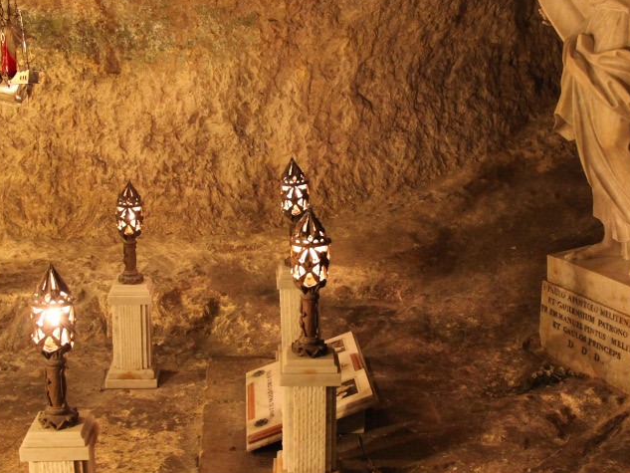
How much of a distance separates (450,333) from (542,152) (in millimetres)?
2640

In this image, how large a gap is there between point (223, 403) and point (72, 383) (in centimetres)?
123

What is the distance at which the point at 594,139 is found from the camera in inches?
212

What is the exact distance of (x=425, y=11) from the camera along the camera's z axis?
26.1 ft

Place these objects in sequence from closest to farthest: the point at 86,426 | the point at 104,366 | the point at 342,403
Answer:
1. the point at 86,426
2. the point at 342,403
3. the point at 104,366

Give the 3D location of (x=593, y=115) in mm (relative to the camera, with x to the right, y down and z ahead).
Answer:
(1593, -695, 5319)

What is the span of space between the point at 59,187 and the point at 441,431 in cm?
405

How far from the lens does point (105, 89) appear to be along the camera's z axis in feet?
25.1

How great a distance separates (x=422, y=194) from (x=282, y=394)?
3.69 m

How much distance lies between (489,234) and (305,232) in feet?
11.6

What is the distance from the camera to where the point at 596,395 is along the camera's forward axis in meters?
5.37

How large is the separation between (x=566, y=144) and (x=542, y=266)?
194 cm

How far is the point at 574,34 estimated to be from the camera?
18.1 ft

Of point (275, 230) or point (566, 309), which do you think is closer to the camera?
point (566, 309)

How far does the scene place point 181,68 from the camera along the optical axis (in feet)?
25.2

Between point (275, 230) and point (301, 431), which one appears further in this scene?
point (275, 230)

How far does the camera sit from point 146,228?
7.85 metres

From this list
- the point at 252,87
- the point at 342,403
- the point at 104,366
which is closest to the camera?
the point at 342,403

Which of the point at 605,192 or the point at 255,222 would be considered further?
the point at 255,222

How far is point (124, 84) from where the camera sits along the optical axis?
768 centimetres

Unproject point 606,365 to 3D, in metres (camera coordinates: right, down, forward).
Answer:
(1.71, 0.76, 5.51)

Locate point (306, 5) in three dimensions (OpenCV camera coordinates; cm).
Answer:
(-7, -191, 765)

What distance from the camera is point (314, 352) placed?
4.54 m
